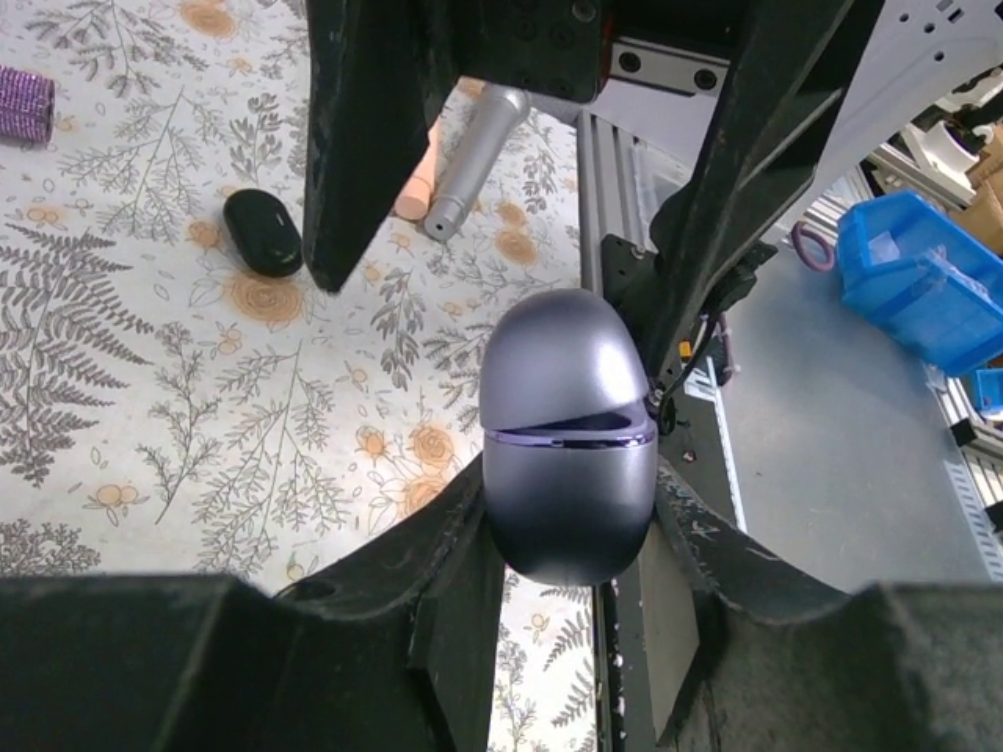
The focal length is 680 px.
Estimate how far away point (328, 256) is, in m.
0.140
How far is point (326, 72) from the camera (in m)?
0.129
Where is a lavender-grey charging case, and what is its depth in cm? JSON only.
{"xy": [564, 455], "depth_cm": 9.5}
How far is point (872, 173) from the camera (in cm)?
129.5
